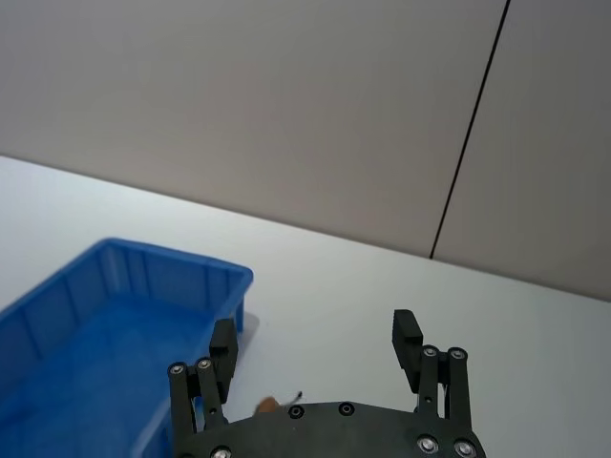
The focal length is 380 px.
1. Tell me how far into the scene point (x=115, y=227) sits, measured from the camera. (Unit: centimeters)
56.1
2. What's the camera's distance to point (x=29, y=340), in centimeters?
32.9
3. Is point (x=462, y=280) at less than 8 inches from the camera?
no
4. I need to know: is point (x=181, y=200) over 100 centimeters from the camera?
no
